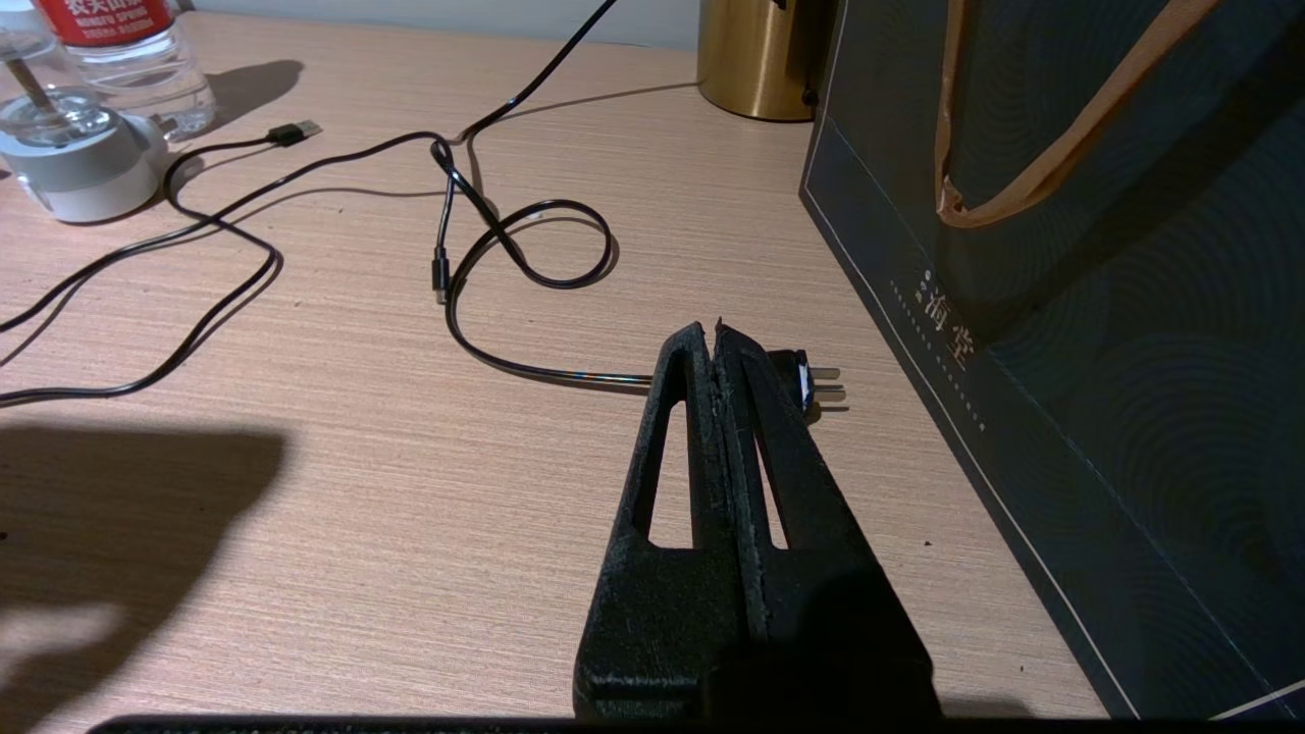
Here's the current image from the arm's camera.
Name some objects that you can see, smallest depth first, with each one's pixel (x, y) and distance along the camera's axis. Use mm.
1. dark paper bag: [1112, 360]; 194 mm
2. black power plug: [799, 379]; 283 mm
3. white round device: [82, 160]; 349 mm
4. clear plastic water bottle: [135, 54]; 392 mm
5. gold metal container: [763, 59]; 454 mm

